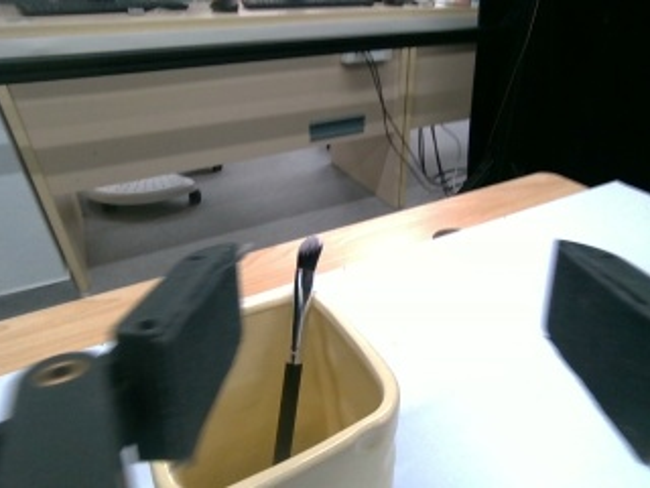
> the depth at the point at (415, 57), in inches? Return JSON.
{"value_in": 59.4}
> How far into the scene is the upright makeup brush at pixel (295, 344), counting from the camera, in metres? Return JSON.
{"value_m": 0.192}
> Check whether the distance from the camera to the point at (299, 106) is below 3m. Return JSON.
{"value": true}
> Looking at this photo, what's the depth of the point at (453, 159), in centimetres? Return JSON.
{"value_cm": 197.3}
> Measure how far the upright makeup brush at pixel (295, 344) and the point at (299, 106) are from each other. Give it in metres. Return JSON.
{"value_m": 1.329}
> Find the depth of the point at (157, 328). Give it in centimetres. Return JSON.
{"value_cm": 6.6}
